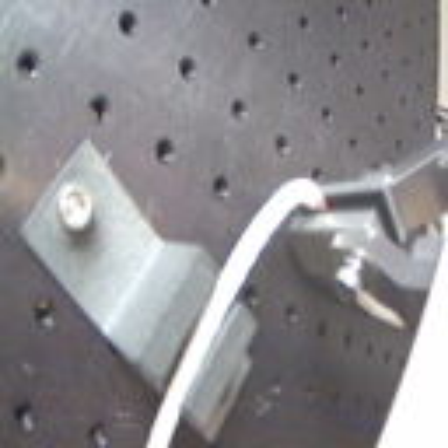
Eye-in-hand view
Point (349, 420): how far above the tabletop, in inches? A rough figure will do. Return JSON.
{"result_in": 0}

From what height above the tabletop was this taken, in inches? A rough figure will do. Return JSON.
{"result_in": 4}

